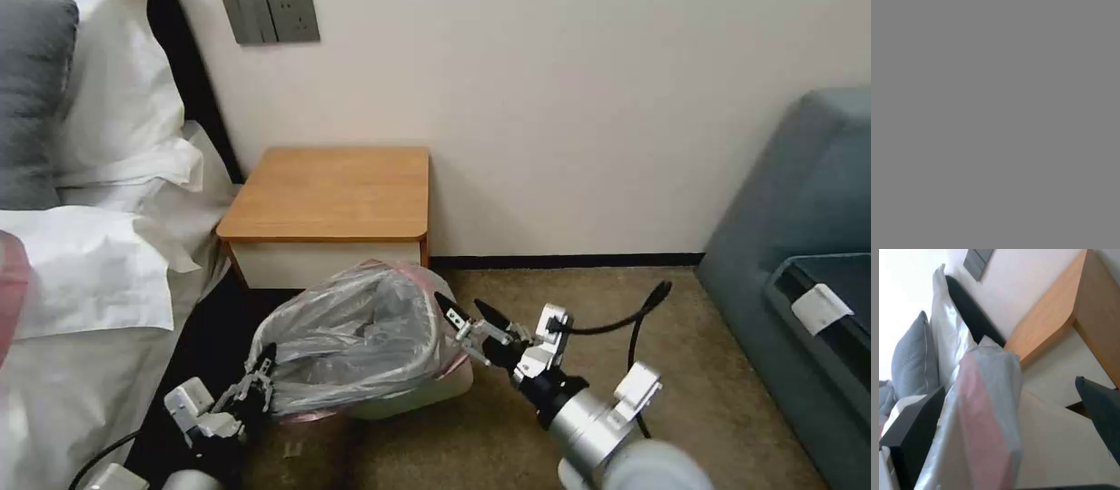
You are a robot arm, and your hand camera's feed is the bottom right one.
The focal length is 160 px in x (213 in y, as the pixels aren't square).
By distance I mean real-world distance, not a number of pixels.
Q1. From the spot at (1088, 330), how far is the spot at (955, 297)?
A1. 65.6 cm.

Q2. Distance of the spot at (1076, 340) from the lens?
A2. 33.1 cm.

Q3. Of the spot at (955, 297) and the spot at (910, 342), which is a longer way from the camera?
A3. The spot at (955, 297).

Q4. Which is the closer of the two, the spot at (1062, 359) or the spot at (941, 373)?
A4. The spot at (1062, 359).

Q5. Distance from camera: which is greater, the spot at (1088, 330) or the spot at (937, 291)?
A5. The spot at (937, 291).

